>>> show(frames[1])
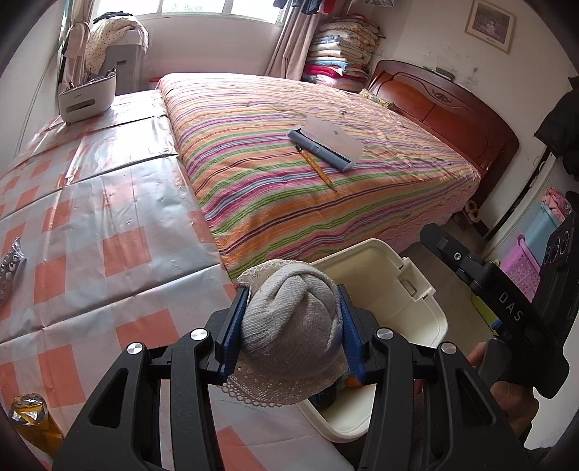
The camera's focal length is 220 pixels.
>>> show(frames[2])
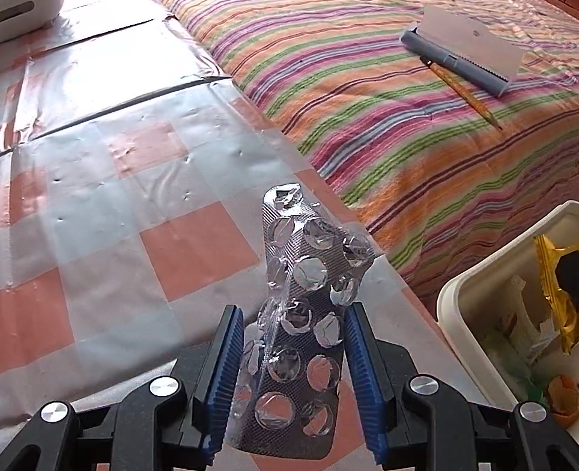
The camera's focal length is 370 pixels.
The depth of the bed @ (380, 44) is 416 millimetres.
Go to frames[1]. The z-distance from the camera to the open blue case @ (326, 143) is 431 millimetres.
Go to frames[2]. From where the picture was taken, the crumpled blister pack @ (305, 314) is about 114 millimetres away.
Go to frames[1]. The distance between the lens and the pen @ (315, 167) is 386 millimetres.
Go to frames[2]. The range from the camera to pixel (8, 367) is 149 millimetres.
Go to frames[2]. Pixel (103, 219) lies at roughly 220 millimetres from the camera.
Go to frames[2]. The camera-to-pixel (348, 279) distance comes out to 123 millimetres.
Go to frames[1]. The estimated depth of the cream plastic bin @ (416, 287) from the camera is 270 millimetres.
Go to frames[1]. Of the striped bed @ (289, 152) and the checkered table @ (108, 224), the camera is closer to the checkered table.
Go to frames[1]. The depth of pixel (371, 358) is 64 millimetres.
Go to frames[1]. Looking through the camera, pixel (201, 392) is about 47 millimetres away.
